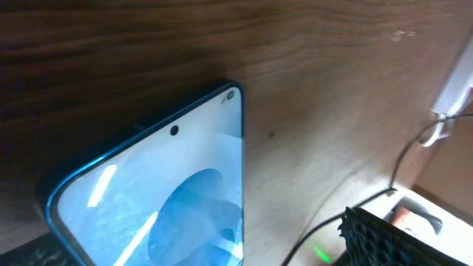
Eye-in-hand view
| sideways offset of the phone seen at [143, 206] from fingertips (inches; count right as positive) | -1.4 |
